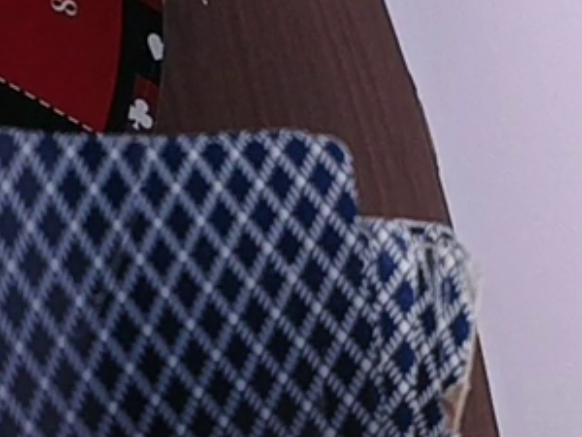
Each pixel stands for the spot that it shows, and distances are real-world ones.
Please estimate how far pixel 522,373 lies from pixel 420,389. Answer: 47.0 centimetres
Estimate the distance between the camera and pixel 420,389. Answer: 7.0 centimetres
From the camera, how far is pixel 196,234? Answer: 6.1 centimetres
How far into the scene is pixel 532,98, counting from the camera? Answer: 47.2 centimetres
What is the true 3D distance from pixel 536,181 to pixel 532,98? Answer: 6.3 centimetres
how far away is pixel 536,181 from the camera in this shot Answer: 47.8 centimetres
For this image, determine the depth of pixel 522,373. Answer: 49.5 centimetres
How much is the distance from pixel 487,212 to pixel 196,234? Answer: 47.2 centimetres
